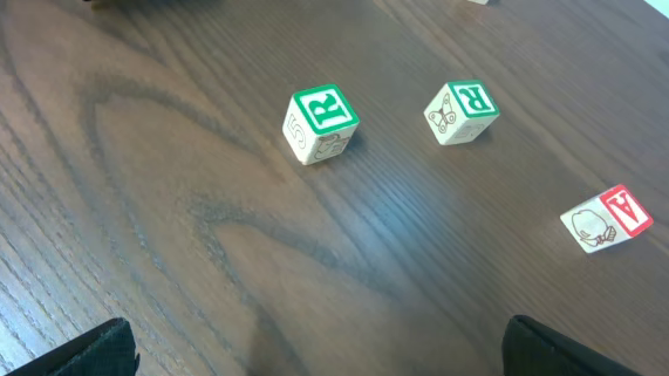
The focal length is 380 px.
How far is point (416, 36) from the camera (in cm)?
30.5
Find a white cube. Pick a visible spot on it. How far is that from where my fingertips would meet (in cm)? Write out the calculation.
Where the fingertips would meet: at (312, 348), depth ≈ 9.5 cm
White cube: at (606, 221), depth ≈ 23.2 cm
Forward = object depth − fingertip depth = 23.2 − 9.5 = 13.7 cm
Right of the fingertips ≈ 18.1 cm
Down from the fingertips ≈ -2.7 cm
Total distance = √(forward² + right² + down²) = √(13.7² + 18.1² + (-2.7)²) = 22.9 cm
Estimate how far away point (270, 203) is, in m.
0.207
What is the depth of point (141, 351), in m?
0.161
